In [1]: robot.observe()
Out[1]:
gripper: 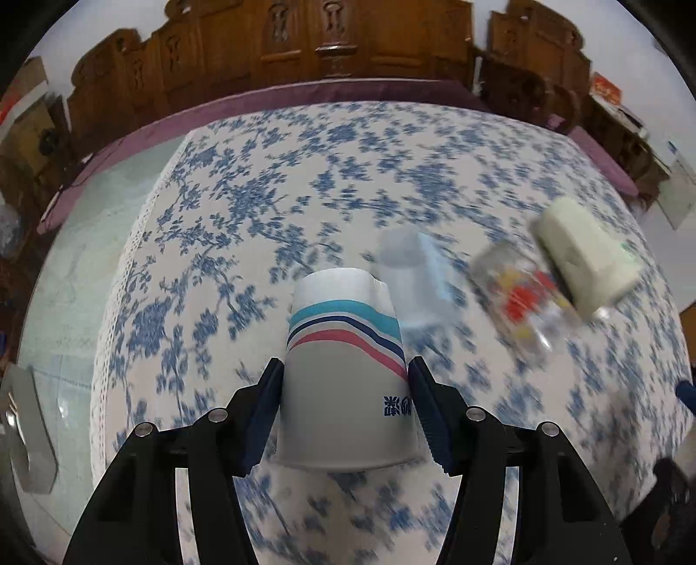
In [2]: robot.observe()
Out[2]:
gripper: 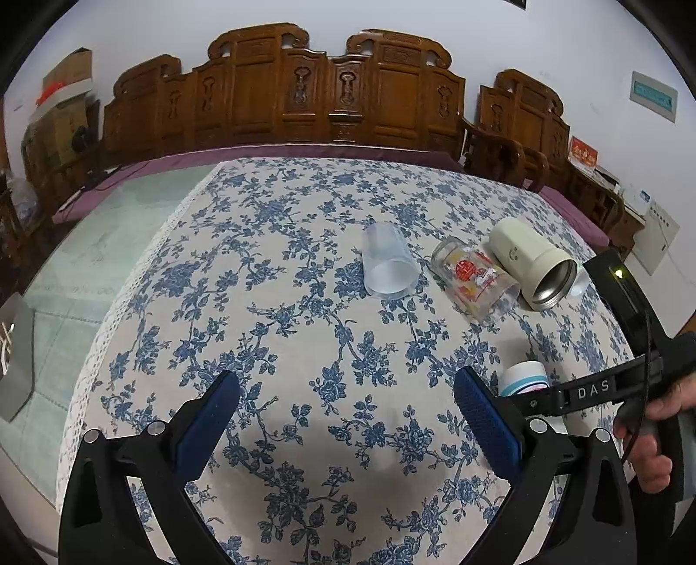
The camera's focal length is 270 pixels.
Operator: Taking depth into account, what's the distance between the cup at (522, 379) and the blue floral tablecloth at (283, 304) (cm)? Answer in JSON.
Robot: {"result_cm": 24.9}
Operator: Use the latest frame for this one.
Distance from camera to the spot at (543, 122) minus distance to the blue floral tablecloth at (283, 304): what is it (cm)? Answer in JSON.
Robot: {"result_cm": 72.8}
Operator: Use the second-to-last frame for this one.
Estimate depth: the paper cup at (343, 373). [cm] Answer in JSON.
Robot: {"result_cm": 9.7}
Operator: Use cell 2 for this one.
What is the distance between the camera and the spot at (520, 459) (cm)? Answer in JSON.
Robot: {"result_cm": 5.6}
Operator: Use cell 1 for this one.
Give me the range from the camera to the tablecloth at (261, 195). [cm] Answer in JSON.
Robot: {"result_cm": 30.9}
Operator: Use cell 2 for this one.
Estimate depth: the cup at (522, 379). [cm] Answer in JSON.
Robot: {"result_cm": 18.5}
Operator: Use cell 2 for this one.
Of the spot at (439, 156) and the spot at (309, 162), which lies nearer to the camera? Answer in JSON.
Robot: {"result": "spot at (309, 162)"}
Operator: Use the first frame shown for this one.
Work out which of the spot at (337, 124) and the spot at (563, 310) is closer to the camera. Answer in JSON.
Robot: {"result": "spot at (563, 310)"}
